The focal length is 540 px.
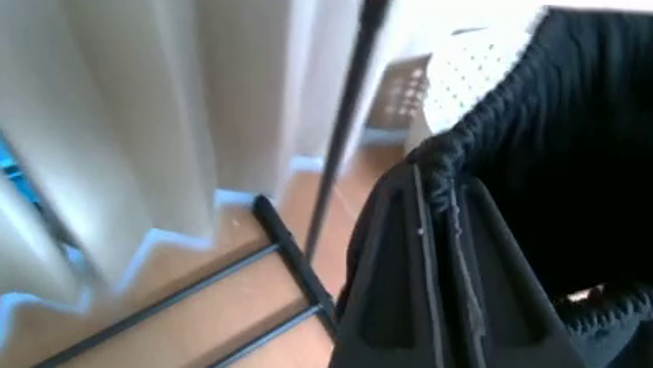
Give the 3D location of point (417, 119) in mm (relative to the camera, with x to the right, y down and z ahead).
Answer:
(201, -141, 1157)

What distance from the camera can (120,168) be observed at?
2.858 ft

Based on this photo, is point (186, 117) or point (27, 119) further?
point (186, 117)

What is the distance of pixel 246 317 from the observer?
1.150 metres

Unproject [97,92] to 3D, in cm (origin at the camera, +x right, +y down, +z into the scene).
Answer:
(-28.9, -11.6, 72.9)

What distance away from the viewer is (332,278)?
1.212 meters

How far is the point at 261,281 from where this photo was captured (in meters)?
1.194

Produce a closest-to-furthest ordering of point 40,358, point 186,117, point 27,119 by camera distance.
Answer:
point 27,119, point 186,117, point 40,358

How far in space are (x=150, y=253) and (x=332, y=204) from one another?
1.380 ft

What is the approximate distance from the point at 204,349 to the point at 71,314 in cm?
26.7

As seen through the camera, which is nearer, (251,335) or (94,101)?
(94,101)

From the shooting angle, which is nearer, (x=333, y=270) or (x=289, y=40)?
(x=289, y=40)

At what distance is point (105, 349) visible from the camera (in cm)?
108.3

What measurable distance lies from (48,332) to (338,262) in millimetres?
591

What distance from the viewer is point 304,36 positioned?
85.6 cm

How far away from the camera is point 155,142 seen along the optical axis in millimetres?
866

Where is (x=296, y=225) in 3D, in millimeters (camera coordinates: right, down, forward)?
(-65, 97, 1248)

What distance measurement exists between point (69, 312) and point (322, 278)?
508 mm

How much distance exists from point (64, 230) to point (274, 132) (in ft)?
1.266

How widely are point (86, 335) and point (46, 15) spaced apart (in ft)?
2.294

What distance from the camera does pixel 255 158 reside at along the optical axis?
3.530ft

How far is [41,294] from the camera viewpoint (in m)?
1.052

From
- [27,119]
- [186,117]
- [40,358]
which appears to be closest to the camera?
[27,119]
